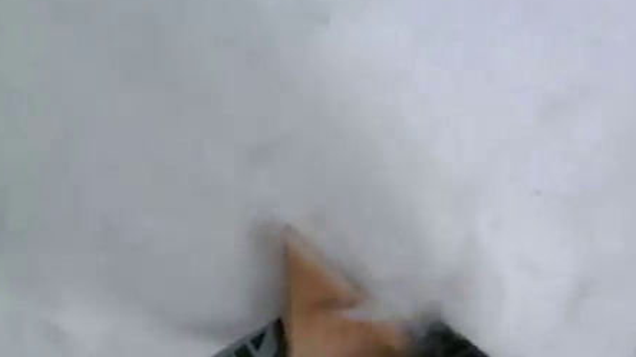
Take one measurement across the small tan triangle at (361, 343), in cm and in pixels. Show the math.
Actual size ≈ 2.3 cm
Edges: (288, 346), (414, 342)
Size in the image = √((414 - 288)² + (346 - 342)²) = 126 px
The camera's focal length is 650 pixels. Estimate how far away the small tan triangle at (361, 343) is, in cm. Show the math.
Distance = focal length · actual size / size in the image = 650 · 2.3 / 126 = 11.9 cm
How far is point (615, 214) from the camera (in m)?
0.107
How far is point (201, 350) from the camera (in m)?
0.119
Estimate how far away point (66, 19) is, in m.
0.094
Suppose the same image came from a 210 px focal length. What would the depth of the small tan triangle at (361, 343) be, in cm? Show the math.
Distance = focal length · actual size / size in the image = 210 · 2.3 / 126 = 3.8 cm
